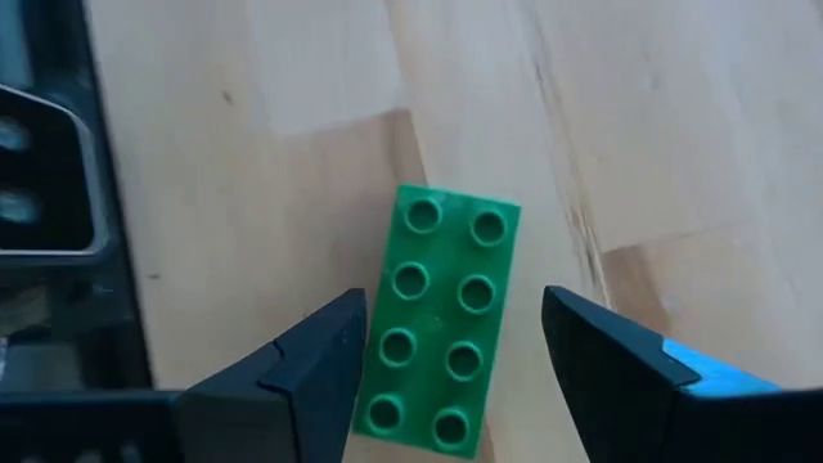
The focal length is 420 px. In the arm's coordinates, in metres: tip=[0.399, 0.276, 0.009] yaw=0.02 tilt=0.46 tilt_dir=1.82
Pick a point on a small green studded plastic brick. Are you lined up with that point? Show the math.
Small green studded plastic brick: pixel (450, 248)
Where the gripper would land: (460, 302)
Gap right in the picture ≈ -0.002 m
Gap up in the picture ≈ 0.014 m
Picture right, in the arm's axes = (cos(yaw), sin(yaw)) = (cos(0.02), sin(0.02)) = (1.000, 0.020)
Picture up, in the arm's axes = (-sin(yaw), cos(yaw)) = (-0.020, 1.000)
Move = gap right * picture right + gap up * picture up = -0.002 * (1.000, 0.020) + 0.014 * (-0.020, 1.000) = (-0.002, 0.014) m
Target = tip + move = (0.399, 0.276) + (-0.002, 0.014) = (0.397, 0.290) m
Length of the move = sqrt((-0.002)^2 + 0.014^2) = 0.014 m
Lined up (within 0.02 m)? 0.014 < 0.02, so yes
